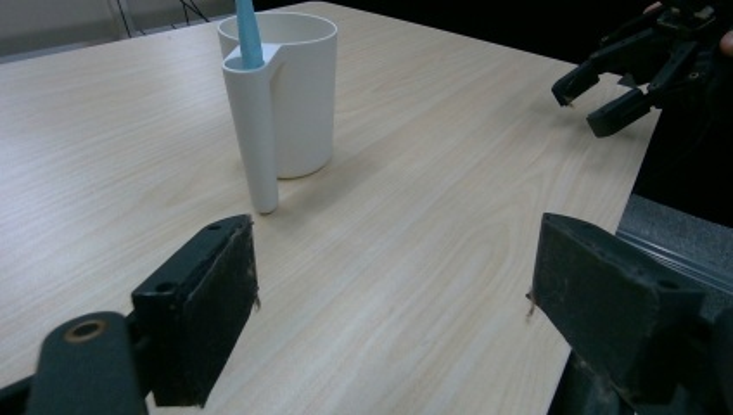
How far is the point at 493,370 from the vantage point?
0.173m

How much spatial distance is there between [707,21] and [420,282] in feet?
0.935

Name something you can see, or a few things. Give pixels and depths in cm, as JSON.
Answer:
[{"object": "blue toothbrush", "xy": [246, 31], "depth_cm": 16.9}]

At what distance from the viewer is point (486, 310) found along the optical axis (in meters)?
0.198

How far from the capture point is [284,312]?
0.625 feet

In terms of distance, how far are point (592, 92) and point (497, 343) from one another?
380 mm

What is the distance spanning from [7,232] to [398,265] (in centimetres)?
23.3

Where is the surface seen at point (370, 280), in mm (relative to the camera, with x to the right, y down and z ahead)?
(2, 41, 209)

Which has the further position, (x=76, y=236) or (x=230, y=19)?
(x=230, y=19)

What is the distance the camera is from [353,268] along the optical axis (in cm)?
21.5

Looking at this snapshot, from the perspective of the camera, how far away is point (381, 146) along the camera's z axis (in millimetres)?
318

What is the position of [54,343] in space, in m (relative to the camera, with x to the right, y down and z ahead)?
(-0.048, 0.021, 0.058)

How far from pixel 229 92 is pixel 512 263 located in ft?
0.607

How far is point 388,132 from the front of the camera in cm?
33.8

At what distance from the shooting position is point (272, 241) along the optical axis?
0.746 ft

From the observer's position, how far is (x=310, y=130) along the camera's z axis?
25.5cm

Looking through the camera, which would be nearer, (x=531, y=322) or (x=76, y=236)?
(x=531, y=322)

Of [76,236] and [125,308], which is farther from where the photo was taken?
[76,236]
